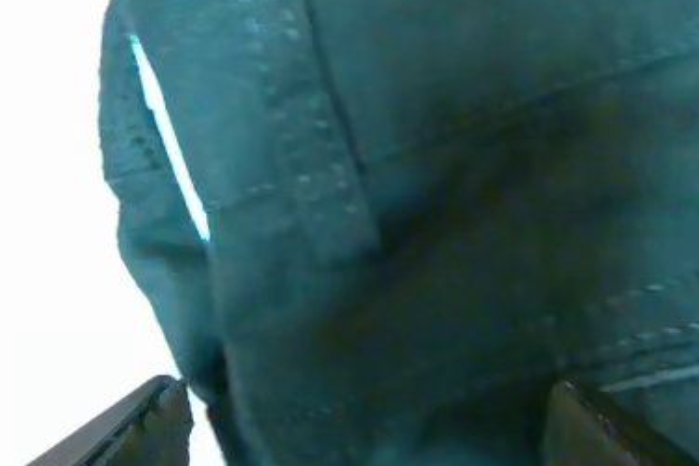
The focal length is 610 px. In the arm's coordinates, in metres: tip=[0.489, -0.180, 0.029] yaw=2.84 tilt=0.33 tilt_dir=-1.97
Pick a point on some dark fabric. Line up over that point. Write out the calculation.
Dark fabric: at (558, 99)
Spot straight below the gripper: (364, 389)
Offset right in the picture ~ 0.032 m
Offset up in the picture ~ 0.049 m
Picture right, in the arm's axes = (cos(yaw), sin(yaw)) = (cos(2.84), sin(2.84)) = (-0.955, 0.297)
Picture up, in the arm's axes = (-sin(yaw), cos(yaw)) = (-0.297, -0.955)
Move = offset right * picture right + offset up * picture up = 0.032 * (-0.955, 0.297) + 0.049 * (-0.297, -0.955) = (-0.045, -0.037) m
Goal = tip + move = (0.489, -0.180) + (-0.045, -0.037) = (0.444, -0.217) m
Length of the move = sqrt((-0.045)**2 + (-0.037)**2) = 0.058 m
Lined up to begin with (within 0.02 m)? 0.058 >= 0.02, so no
